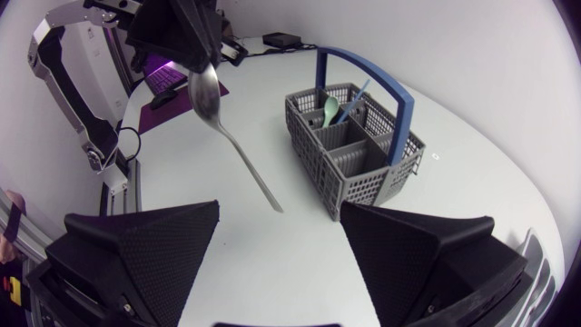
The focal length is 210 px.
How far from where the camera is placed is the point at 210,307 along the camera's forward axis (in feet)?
0.733

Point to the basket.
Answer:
(354, 150)

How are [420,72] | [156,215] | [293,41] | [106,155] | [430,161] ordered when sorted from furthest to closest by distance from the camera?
[293,41] → [420,72] → [430,161] → [106,155] → [156,215]

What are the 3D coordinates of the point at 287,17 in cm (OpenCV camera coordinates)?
(3.1, -81.3, 105.2)

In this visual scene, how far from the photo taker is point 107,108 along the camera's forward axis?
1.980 metres

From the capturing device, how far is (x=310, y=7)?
0.855 m

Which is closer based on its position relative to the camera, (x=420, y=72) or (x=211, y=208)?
(x=211, y=208)

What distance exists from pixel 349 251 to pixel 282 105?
0.421 meters

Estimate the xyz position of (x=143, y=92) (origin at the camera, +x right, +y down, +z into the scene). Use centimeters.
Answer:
(-71.0, -31.2, 85.5)

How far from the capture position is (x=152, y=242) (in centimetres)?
5.0

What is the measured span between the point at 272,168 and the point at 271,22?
1.220 metres

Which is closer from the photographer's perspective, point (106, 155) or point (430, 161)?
point (106, 155)

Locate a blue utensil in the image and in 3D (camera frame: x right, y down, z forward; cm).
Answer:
[346, 112], at (10.0, -6.4, 30.9)

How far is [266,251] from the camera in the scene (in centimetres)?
28.8

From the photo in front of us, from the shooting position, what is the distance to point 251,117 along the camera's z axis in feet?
1.787

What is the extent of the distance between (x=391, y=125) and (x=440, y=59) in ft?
1.443

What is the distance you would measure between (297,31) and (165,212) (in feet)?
4.020

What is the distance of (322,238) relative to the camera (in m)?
0.294

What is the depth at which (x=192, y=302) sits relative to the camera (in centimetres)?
22.8
